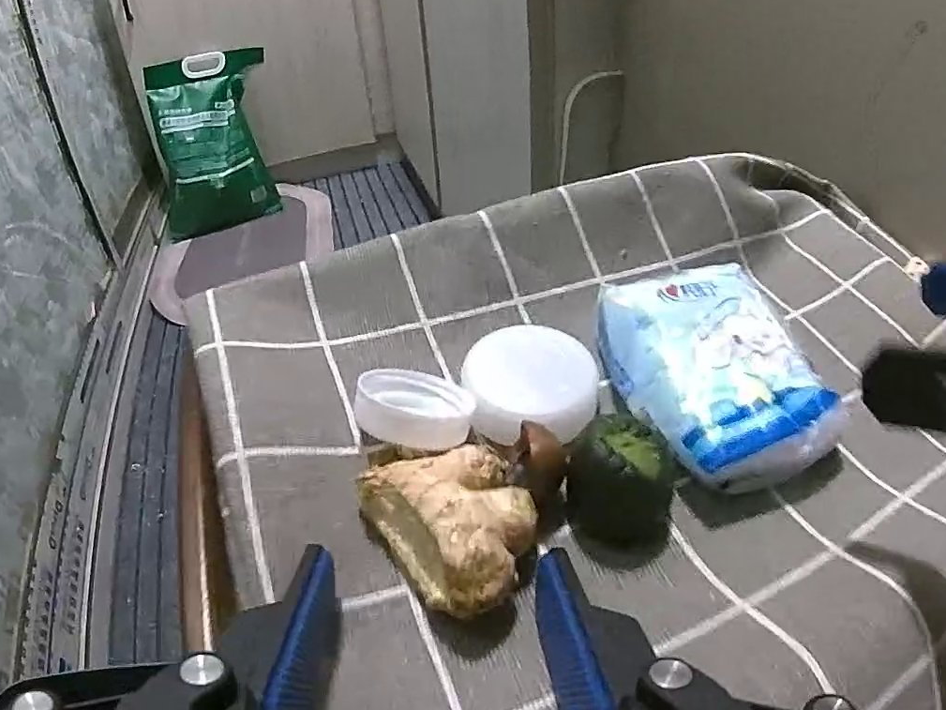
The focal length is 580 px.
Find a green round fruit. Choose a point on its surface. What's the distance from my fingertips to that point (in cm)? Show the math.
Where the fingertips would meet: pixel (426, 567), depth ≈ 13.1 cm
Green round fruit: pixel (621, 475), depth ≈ 12.3 cm
Ahead = object depth − fingertip depth = 12.3 − 13.1 = -0.8 cm
Right of the fingertips ≈ 4.3 cm
Down from the fingertips ≈ -2.2 cm
Distance = √(ahead² + right² + down²) = √((-0.8)² + 4.3² + (-2.2)²) = 4.9 cm
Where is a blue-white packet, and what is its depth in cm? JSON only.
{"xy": [719, 377], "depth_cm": 14.0}
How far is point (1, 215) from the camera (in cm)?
53.6
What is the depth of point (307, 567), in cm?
11.0
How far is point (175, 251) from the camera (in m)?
1.149
